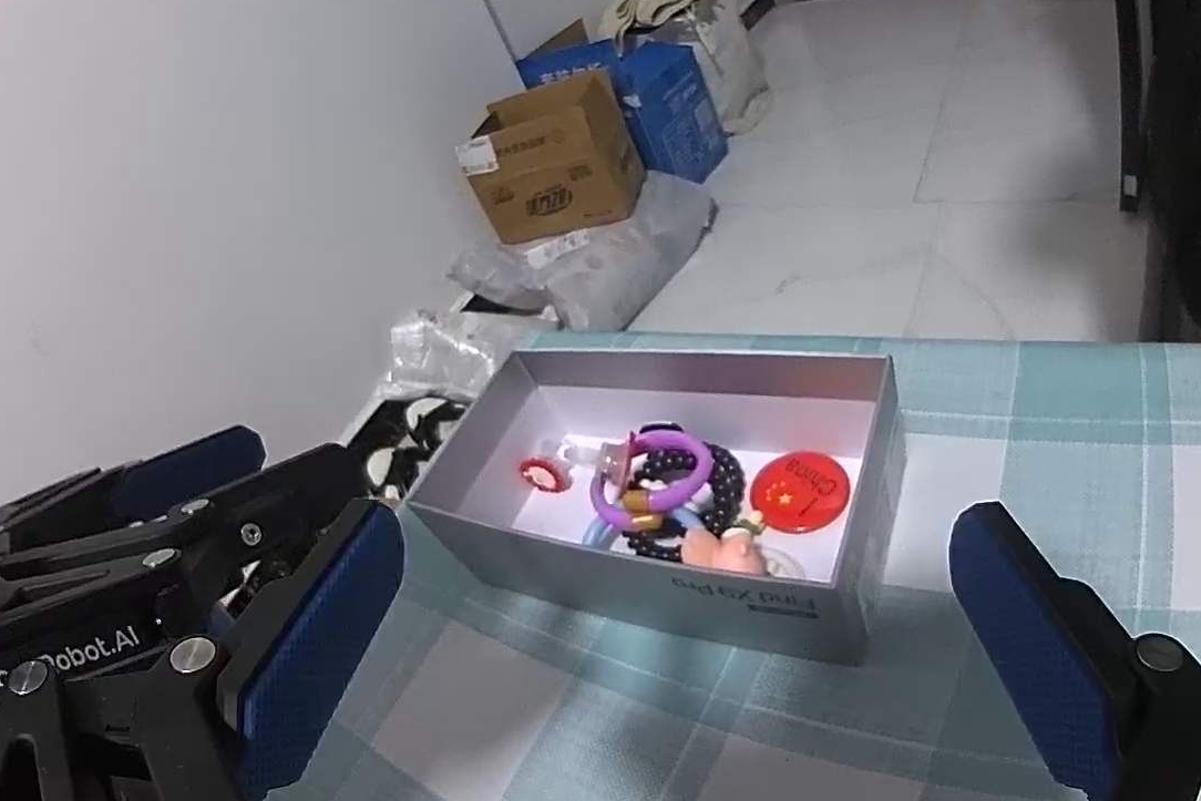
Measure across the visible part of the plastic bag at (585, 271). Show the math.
Actual size ~ 41.0 cm
Edges: (503, 305), (710, 221)
Apparent size = sqrt((710 - 503)**2 + (305 - 221)**2) = 223 px
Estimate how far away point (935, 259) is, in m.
1.032
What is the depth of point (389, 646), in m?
0.279
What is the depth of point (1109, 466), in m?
0.232
